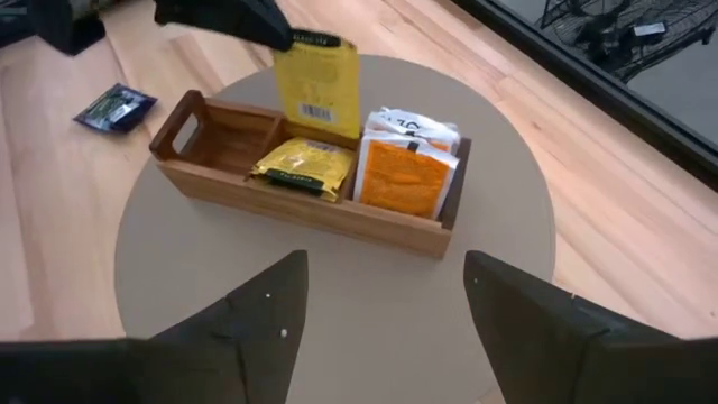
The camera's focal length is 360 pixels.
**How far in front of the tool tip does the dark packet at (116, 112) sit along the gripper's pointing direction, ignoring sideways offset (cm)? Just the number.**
29.5

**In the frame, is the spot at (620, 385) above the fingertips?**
No.

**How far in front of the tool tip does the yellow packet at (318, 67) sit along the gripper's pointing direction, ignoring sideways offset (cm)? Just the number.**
16.3

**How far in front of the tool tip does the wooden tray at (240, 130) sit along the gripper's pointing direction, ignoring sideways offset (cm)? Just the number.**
24.9

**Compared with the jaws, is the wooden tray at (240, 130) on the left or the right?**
left

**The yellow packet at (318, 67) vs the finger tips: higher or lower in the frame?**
Higher.

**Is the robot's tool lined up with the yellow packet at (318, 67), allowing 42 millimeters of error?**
No.

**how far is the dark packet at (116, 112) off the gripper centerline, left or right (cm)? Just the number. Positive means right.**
-26.5

